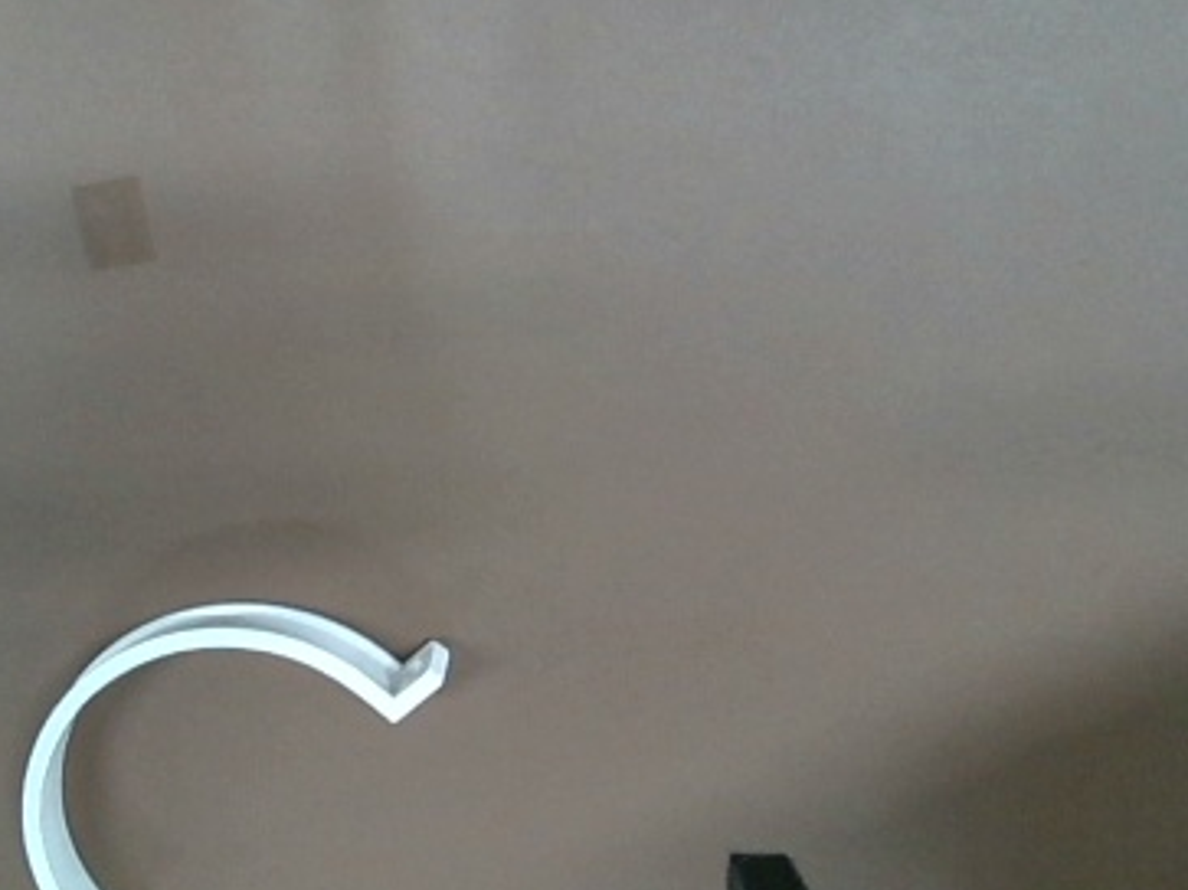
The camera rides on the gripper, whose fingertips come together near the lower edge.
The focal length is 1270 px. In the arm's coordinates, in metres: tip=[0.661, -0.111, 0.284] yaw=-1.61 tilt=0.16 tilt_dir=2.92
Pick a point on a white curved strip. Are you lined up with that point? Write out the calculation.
White curved strip: at (302, 636)
Spot straight below the gripper: (433, 377)
Gap right in the picture ≈ -0.048 m
Gap up in the picture ≈ -0.093 m
Picture right, in the arm's axes = (cos(yaw), sin(yaw)) = (cos(-1.61), sin(-1.61)) = (-0.039, -0.999)
Picture up, in the arm's axes = (-sin(yaw), cos(yaw)) = (0.999, -0.039)
Move = gap right × picture right + gap up × picture up = -0.048 × (-0.039, -0.999) + (-0.093) × (0.999, -0.039) = (-0.091, 0.052) m
New position = tip + move = (0.661, -0.111) + (-0.091, 0.052) = (0.570, -0.059) m
Distance to move = √((-0.091)² + 0.052²) = 0.105 m
Lined up (within 0.02 m)? 0.105 ≥ 0.02, so no
